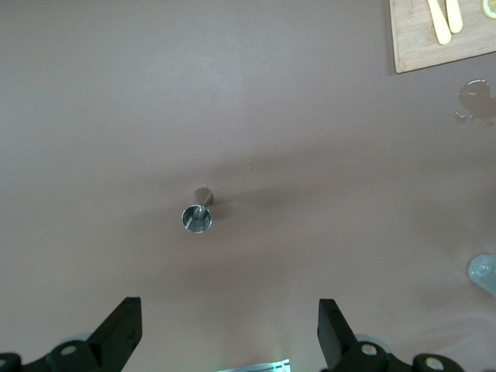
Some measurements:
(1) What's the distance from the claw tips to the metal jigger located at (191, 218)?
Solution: about 37.6 centimetres
